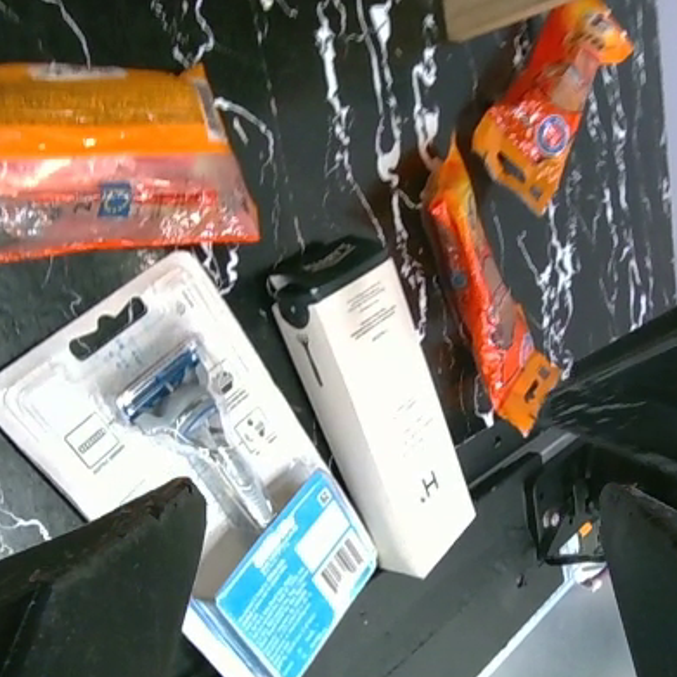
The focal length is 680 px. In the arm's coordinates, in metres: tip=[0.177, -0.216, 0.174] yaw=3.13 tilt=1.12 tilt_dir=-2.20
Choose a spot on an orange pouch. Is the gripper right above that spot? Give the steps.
Orange pouch: at (2, 163)
Where the gripper would land: (78, 444)
Offset right in the picture ≈ -0.033 m
Offset up in the picture ≈ 0.092 m
Picture right, in the arm's axes = (cos(yaw), sin(yaw)) = (cos(3.13), sin(3.13)) = (-1.000, 0.012)
Picture up, in the arm's axes = (-sin(yaw), cos(yaw)) = (-0.012, -1.000)
Move = offset right · picture right + offset up · picture up = -0.033 · (-1.000, 0.012) + 0.092 · (-0.012, -1.000) = (0.032, -0.092) m
New position = tip + move = (0.177, -0.216) + (0.032, -0.092) = (0.209, -0.308) m
Distance to move = √(0.032² + (-0.092)²) = 0.097 m
Lined up (within 0.02 m)? 0.097 ≥ 0.02, so no
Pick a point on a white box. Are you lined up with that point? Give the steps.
White box: at (340, 310)
Where the gripper would land: (78, 444)
Offset right in the picture ≈ 0.104 m
Offset up in the picture ≈ 0.057 m
Picture right, in the arm's axes = (cos(yaw), sin(yaw)) = (cos(3.13), sin(3.13)) = (-1.000, 0.012)
Picture up, in the arm's axes = (-sin(yaw), cos(yaw)) = (-0.012, -1.000)
Move = offset right · picture right + offset up · picture up = 0.104 · (-1.000, 0.012) + 0.057 · (-0.012, -1.000) = (-0.105, -0.056) m
New position = tip + move = (0.177, -0.216) + (-0.105, -0.056) = (0.072, -0.272) m
Distance to move = √((-0.105)² + (-0.056)²) = 0.119 m
Lined up (within 0.02 m)? 0.119 ≥ 0.02, so no
